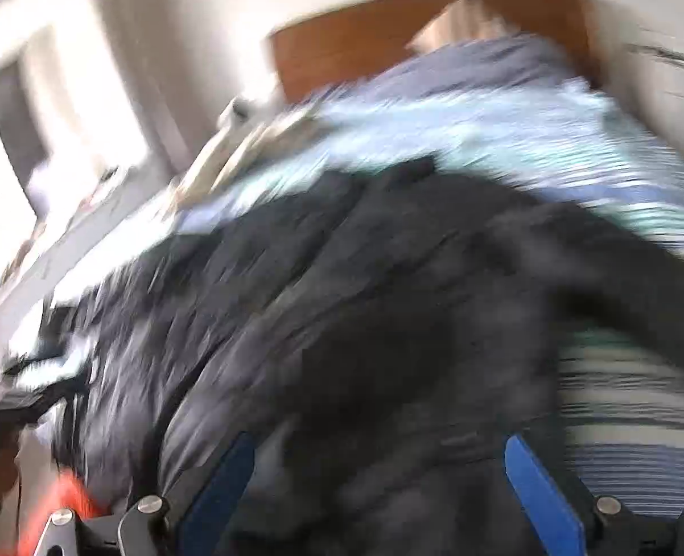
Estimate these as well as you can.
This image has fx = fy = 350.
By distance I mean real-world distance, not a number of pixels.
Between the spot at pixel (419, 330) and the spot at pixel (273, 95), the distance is 2334 millimeters.
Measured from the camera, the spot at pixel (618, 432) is 153 millimeters away.
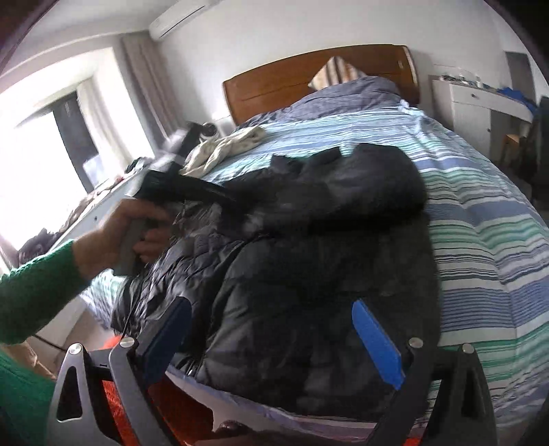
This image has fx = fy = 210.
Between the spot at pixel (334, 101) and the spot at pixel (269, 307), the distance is 1554 millimeters.
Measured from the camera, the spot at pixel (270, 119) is 1625 millimeters away.
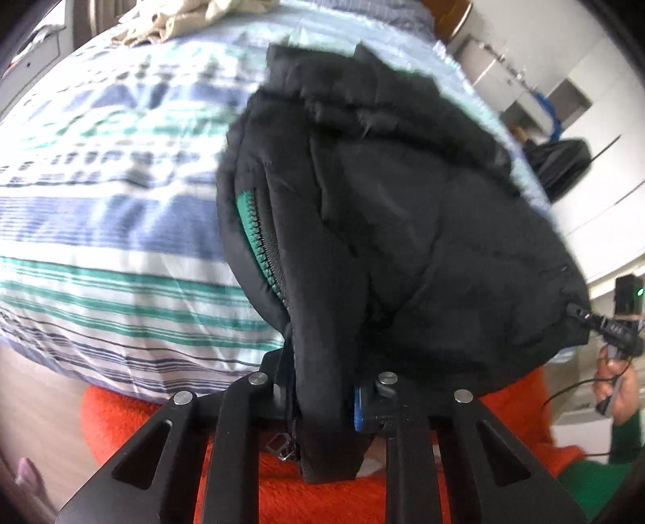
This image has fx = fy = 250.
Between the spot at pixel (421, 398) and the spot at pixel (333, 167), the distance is 156 millimeters.
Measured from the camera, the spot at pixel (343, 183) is 169 millimeters away.
